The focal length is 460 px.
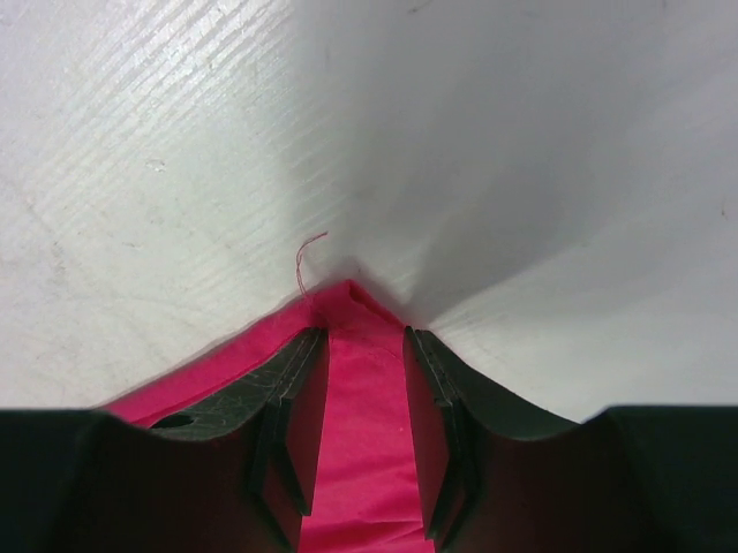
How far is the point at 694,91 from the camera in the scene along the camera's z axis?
0.329 ft

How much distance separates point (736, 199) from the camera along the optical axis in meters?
0.119

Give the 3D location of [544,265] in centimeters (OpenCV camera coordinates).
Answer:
(5.3, -0.3, 13.6)

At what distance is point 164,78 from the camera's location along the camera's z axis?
102 mm

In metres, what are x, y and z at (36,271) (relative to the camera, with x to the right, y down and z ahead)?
(-0.105, -0.001, 0.143)

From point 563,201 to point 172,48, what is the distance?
101 millimetres

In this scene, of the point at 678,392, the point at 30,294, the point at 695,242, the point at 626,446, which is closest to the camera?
the point at 626,446

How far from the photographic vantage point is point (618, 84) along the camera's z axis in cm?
10.0

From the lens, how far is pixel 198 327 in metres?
0.159

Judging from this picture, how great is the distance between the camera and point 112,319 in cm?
15.8

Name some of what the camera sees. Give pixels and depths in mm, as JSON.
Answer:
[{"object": "magenta t-shirt", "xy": [363, 460], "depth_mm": 213}, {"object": "worktop", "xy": [173, 138], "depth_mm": 111}]

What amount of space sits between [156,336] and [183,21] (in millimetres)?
110

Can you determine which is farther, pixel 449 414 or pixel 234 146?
pixel 234 146

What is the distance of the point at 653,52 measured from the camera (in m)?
0.095

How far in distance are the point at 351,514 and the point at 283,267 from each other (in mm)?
176

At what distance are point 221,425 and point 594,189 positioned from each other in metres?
0.105

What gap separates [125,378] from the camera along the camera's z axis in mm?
182

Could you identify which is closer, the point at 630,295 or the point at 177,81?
the point at 177,81
